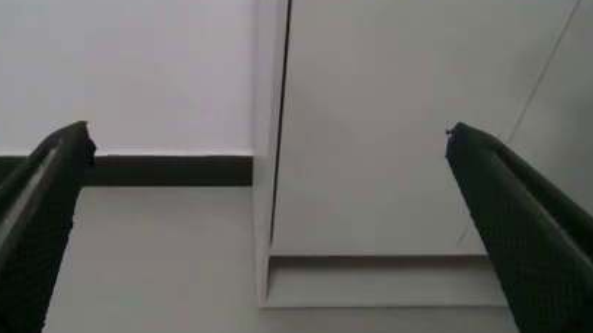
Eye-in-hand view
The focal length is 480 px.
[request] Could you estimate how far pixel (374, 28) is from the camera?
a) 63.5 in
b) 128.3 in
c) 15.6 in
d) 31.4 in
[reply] c) 15.6 in
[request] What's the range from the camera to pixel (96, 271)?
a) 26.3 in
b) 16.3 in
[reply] a) 26.3 in
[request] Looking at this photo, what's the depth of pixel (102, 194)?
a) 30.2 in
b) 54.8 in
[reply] a) 30.2 in
